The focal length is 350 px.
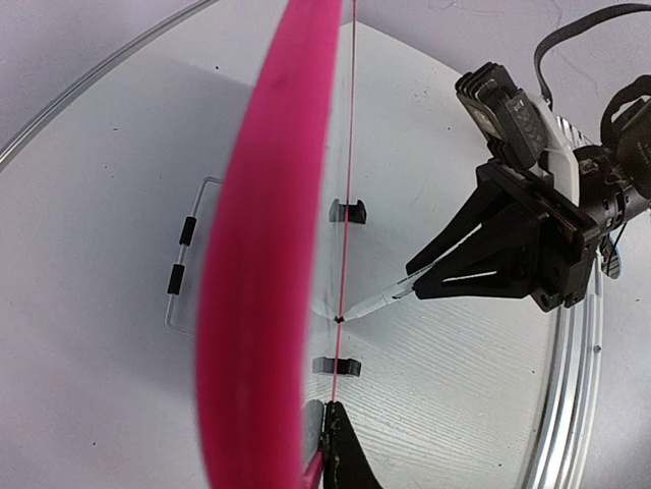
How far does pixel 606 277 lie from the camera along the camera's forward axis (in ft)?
1.367

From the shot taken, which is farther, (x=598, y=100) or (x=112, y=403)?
(x=598, y=100)

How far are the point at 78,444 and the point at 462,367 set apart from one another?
0.368 m

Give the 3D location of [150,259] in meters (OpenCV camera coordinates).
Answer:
(-0.155, 0.019, 0.296)

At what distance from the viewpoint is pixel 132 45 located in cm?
42.7

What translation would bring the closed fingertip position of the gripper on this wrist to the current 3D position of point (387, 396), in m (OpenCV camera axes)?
(0.063, 0.092, 0.195)

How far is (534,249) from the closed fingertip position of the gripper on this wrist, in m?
0.158

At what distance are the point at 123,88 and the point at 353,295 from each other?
39.2 centimetres

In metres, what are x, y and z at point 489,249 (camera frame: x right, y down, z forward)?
(0.097, 0.006, 0.179)

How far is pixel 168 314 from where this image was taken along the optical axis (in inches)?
11.00

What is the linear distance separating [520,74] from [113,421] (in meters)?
0.804

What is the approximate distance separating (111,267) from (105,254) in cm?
1.6

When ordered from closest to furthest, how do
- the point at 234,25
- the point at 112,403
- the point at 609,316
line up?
the point at 112,403 → the point at 609,316 → the point at 234,25

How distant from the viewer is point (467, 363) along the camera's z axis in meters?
0.318

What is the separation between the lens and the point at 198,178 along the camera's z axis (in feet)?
1.133

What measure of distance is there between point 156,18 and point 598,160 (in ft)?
2.086

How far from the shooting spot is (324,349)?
0.293 metres

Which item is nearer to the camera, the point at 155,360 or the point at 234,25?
the point at 155,360

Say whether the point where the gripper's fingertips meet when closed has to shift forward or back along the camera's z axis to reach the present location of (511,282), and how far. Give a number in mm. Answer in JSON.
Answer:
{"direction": "forward", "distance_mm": 100}

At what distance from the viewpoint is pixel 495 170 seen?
20.5 cm

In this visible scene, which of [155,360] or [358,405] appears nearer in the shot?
[155,360]

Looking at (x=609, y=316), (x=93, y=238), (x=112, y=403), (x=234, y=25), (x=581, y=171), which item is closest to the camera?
(x=581, y=171)

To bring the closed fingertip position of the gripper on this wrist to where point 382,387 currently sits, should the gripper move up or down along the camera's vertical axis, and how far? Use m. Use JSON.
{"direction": "down", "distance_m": 0.083}

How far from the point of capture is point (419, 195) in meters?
0.401

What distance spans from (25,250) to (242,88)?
0.328 m

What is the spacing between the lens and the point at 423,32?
56.1 cm

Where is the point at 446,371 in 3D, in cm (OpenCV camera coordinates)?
(12.8, 13.1, 31.0)
